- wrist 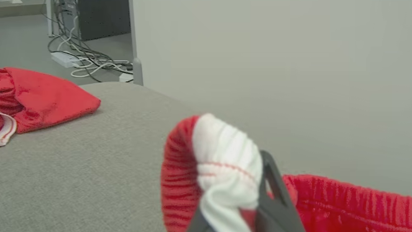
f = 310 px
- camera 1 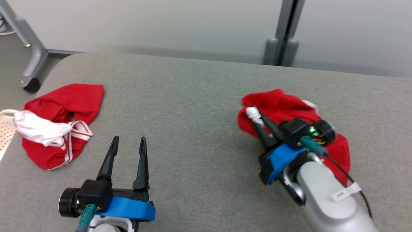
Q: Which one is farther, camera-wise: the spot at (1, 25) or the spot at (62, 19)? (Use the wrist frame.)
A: the spot at (1, 25)
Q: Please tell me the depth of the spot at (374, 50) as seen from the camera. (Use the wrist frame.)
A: 52.4 centimetres
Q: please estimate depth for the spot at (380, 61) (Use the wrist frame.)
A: 52.0 centimetres
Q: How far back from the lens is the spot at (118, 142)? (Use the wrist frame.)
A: 40.6 centimetres
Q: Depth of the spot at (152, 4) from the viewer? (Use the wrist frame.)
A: 98.3 centimetres
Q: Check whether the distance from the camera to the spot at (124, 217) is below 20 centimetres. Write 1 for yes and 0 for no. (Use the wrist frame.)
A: 0
